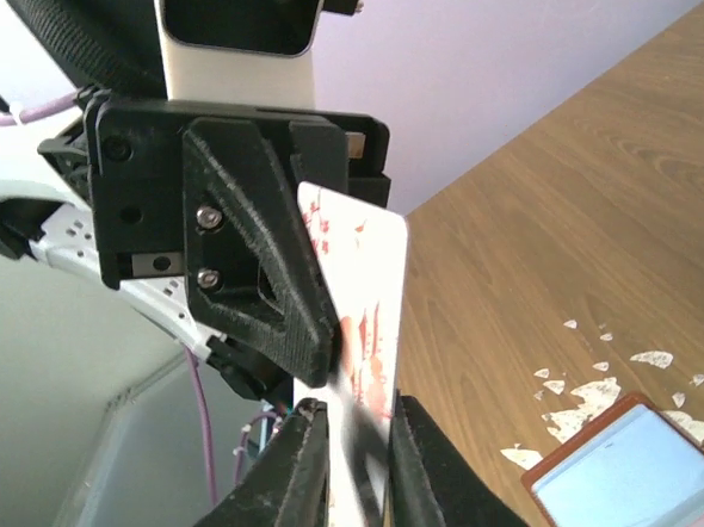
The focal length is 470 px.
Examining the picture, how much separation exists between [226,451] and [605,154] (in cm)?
58.5

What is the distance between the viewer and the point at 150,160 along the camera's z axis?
0.444 ft

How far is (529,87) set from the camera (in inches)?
26.99

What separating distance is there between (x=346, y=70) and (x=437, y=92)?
0.136m

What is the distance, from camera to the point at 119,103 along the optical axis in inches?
5.16

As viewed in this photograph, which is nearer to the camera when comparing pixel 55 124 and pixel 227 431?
pixel 55 124

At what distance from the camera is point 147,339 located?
89.8cm

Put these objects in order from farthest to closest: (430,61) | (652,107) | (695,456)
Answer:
(430,61) > (652,107) > (695,456)

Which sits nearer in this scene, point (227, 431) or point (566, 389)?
point (566, 389)

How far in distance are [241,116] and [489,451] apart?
1.106 feet

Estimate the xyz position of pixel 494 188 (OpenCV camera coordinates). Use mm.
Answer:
(190, -99, 618)

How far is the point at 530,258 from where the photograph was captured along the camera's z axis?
1.602 ft

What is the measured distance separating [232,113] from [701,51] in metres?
0.636

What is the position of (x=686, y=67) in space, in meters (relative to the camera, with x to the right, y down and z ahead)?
(0.393, -0.230, 0.537)

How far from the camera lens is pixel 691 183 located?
42.2 centimetres

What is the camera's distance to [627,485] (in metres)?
0.286

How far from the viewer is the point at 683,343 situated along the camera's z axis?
1.086 ft

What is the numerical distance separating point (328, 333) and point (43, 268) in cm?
87.5

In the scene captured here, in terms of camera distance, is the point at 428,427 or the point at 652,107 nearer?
the point at 428,427

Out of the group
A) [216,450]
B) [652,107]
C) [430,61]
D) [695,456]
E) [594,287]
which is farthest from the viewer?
[430,61]

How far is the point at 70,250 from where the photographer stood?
0.424 m

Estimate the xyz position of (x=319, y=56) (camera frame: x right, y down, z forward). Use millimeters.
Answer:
(-45, -285, 641)

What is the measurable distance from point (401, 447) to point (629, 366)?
1.109 feet
